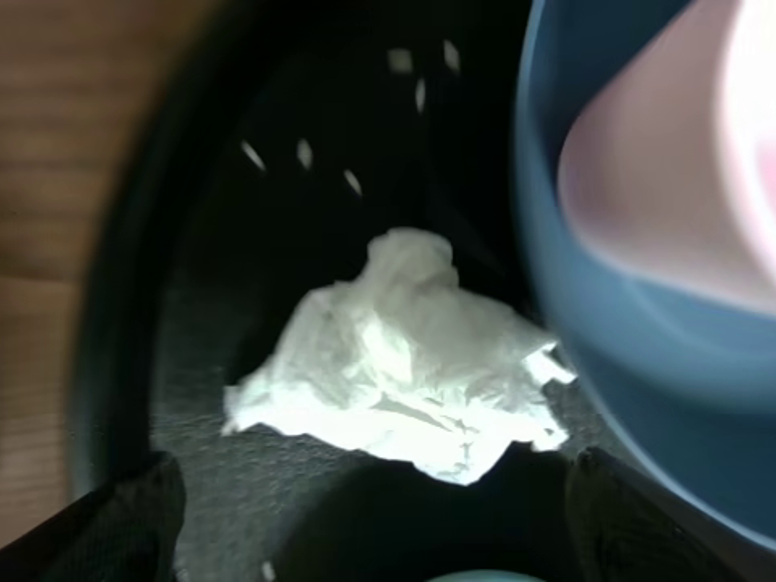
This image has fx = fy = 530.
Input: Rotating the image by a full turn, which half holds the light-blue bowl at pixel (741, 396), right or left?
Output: right
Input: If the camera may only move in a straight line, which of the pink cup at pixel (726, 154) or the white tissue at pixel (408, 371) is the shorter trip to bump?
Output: the pink cup
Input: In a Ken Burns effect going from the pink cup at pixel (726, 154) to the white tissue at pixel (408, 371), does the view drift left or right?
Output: left
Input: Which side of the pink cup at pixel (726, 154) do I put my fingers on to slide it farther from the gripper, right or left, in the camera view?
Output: left
